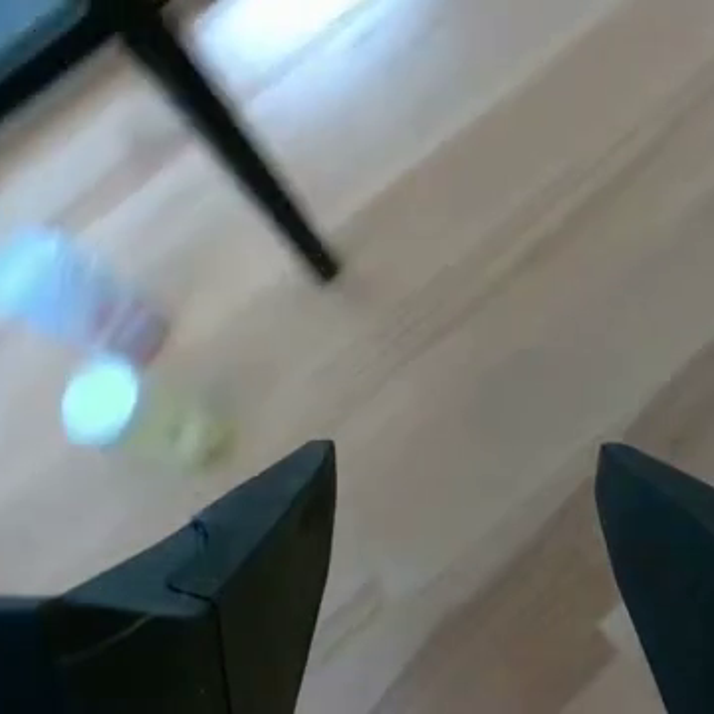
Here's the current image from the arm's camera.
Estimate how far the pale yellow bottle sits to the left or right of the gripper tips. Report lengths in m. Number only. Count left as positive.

+0.100

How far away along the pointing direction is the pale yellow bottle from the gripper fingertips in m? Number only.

0.079

